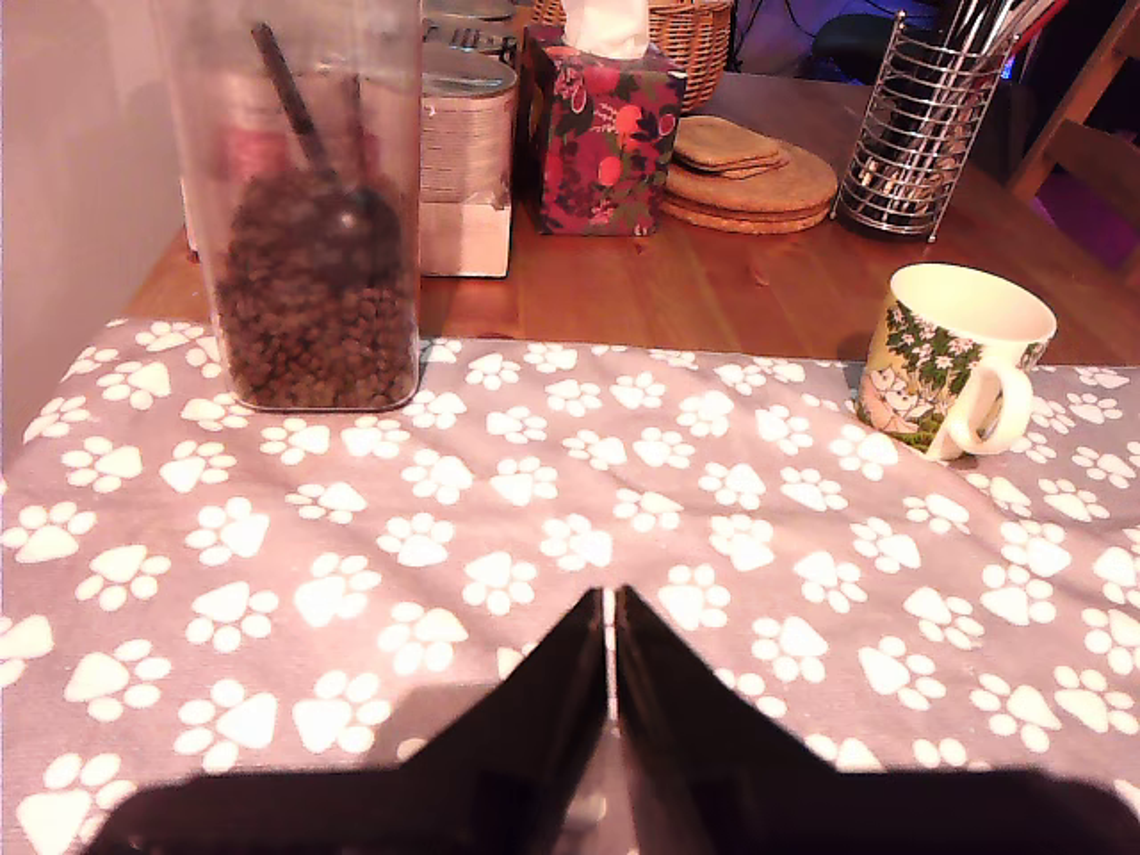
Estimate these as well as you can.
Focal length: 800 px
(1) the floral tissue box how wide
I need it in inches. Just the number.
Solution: 4.2
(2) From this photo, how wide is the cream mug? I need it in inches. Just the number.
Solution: 3.2
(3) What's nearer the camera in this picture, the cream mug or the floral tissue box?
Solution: cream mug
